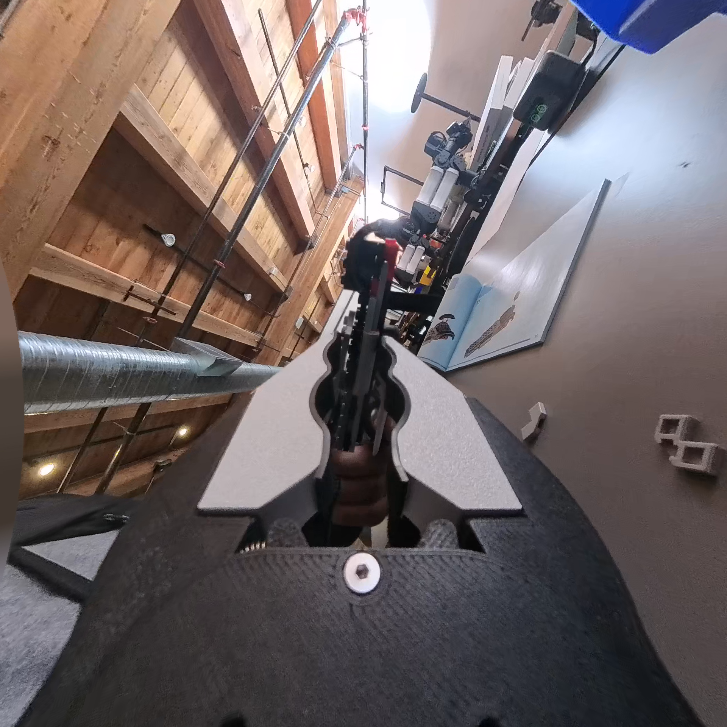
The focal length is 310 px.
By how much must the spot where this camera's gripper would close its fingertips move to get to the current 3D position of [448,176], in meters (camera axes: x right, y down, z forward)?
(0.346, -0.747, 1.088)

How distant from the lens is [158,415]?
14.609ft

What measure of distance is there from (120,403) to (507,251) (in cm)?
285.4

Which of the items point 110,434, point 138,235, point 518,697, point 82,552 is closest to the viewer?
point 518,697

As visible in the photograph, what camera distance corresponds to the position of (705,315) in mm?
100

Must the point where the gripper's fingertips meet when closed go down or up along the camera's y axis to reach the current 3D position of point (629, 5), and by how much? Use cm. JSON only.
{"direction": "up", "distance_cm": 16.8}

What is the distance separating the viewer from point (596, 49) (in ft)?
1.339

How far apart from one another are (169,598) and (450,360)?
366 millimetres

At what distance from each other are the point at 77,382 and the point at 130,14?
1989mm

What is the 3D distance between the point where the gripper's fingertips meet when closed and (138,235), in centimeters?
367.3

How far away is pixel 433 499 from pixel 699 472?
0.076m

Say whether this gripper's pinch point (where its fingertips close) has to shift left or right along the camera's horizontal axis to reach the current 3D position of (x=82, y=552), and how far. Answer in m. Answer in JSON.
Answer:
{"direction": "left", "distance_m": 0.220}

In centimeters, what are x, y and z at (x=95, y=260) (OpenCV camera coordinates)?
(-230.4, -88.6, 262.7)

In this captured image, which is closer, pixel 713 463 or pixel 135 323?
pixel 713 463

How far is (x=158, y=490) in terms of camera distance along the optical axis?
66 millimetres

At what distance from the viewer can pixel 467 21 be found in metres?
3.167

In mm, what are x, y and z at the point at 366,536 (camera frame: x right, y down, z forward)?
(4, 214, 378)

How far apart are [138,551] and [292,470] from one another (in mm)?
31

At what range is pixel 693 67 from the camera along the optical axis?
0.565ft

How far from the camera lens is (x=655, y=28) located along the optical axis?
0.478 ft

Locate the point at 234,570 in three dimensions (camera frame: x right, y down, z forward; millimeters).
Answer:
(-21, 34, 50)

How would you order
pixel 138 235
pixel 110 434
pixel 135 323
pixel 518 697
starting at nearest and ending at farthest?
pixel 518 697 < pixel 138 235 < pixel 135 323 < pixel 110 434

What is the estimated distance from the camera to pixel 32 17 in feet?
4.680

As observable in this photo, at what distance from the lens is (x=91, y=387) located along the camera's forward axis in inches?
78.34

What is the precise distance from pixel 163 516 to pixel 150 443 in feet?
18.534

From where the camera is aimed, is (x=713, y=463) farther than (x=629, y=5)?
No

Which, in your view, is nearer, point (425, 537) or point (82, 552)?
point (425, 537)
